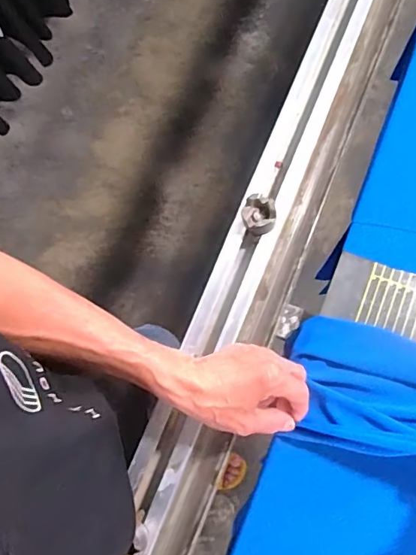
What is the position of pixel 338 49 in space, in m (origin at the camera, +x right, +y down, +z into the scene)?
(0.154, -0.269, 0.548)

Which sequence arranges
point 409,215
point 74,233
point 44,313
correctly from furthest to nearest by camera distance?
point 74,233 > point 409,215 > point 44,313

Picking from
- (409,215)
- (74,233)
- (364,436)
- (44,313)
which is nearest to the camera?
(44,313)

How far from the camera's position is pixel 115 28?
156.1cm

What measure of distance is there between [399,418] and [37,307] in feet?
1.155

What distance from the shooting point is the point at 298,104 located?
560 mm

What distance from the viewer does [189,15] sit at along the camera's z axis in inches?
60.06

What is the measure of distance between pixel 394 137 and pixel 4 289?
44.3 cm

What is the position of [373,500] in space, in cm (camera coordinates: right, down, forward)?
(16.5, 22.1, 46.8)

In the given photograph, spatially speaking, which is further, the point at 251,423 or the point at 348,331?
the point at 348,331

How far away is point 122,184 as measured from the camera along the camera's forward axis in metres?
1.457

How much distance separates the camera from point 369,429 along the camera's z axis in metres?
0.473

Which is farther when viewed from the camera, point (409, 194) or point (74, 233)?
point (74, 233)

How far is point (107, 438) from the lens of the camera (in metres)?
0.392

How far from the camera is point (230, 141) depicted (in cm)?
140.3

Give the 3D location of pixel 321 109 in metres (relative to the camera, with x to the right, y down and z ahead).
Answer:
(0.135, -0.199, 0.556)

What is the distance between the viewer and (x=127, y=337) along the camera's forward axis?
435mm

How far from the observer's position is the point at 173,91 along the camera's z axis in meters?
1.476

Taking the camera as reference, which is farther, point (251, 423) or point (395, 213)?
point (395, 213)

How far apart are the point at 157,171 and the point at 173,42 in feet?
1.391

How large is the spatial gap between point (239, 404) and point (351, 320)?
16.5cm

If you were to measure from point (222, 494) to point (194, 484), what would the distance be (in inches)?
30.28

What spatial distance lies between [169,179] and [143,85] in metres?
0.323
